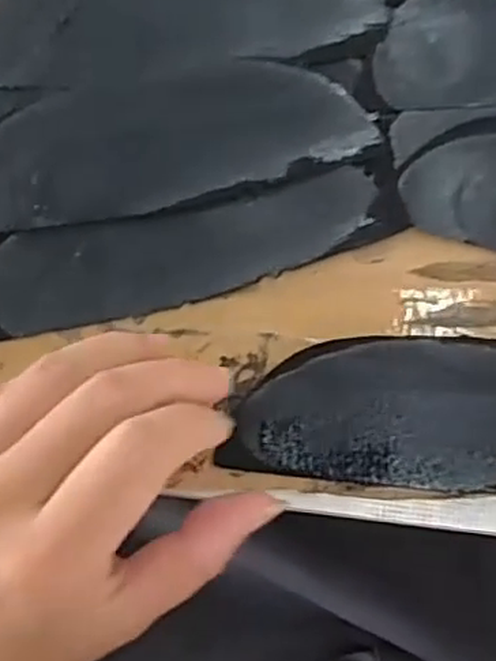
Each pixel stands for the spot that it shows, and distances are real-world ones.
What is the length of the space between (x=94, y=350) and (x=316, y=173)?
102 millimetres

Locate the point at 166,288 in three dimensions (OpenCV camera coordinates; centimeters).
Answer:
(-2.9, -1.4, 27.2)

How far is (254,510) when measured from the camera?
0.755ft

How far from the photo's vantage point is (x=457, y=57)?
0.918 feet

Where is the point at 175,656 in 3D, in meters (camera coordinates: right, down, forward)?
(-0.039, 0.173, 0.407)

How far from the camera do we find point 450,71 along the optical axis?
28.0cm

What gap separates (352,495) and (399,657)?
0.591 feet

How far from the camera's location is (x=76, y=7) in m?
0.280

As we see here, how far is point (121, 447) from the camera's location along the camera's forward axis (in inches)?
7.70

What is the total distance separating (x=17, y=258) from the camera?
0.883 feet

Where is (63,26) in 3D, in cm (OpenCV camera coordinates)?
(-6.5, -10.4, 27.8)

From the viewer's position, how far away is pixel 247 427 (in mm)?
265

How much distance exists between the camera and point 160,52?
278 millimetres

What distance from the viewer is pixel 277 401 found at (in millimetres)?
266

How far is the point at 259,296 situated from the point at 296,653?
0.235 m
